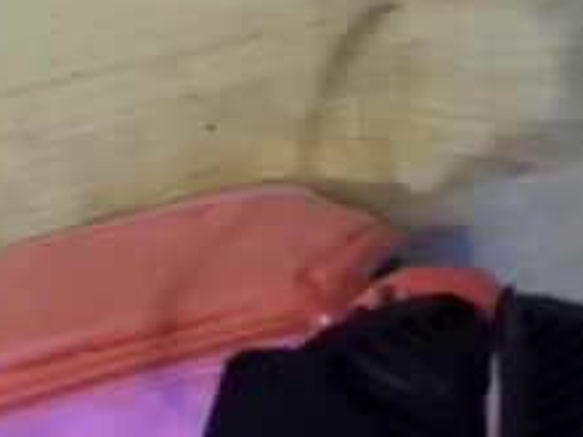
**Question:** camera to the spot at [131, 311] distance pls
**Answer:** Maybe 23.9 cm.

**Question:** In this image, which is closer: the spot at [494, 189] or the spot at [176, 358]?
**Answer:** Should be the spot at [176, 358].

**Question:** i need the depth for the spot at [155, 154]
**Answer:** That's 29.5 cm.

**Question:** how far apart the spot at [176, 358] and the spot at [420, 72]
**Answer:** It's about 10.6 cm.

